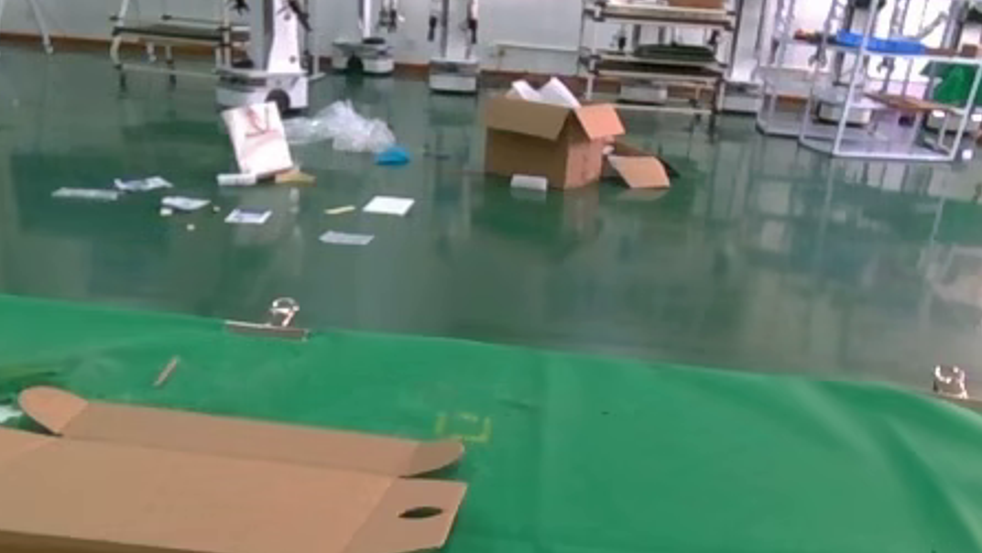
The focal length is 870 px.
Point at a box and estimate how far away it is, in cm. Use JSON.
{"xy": [553, 142], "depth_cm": 399.5}
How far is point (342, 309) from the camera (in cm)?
268.8
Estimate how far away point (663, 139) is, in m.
5.091
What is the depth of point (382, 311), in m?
2.693
